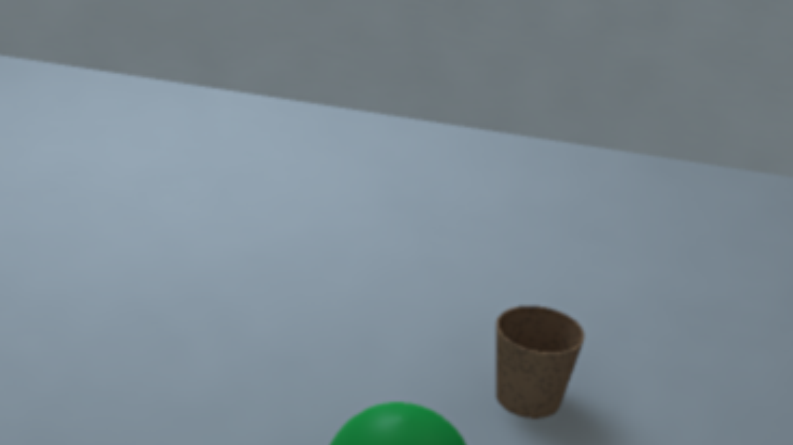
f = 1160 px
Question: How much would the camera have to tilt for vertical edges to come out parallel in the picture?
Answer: 28 degrees

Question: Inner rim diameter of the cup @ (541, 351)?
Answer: 0.043 m

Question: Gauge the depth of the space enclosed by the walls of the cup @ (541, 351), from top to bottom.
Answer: 0.040 m

